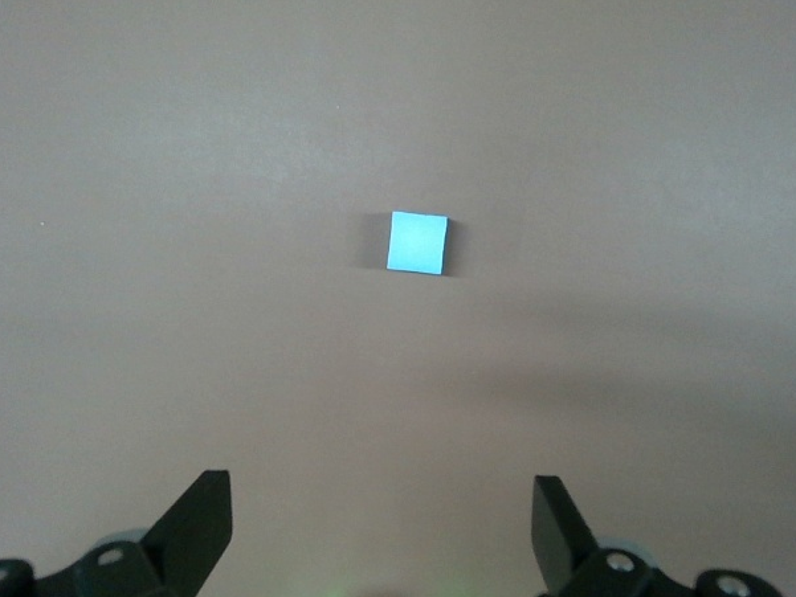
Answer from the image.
Homework: in the wrist camera image, how far above or below the gripper axis is the blue block seen at [420, 242]?
up by 3.9 inches
In which direction and by how much should the end effector translate sideways to align with the blue block seen at [420, 242]?
right by 0.6 inches
What is the depth gap between the gripper fingertips and the blue block seen at [420, 242], along the approach direction only?
~15.4 inches
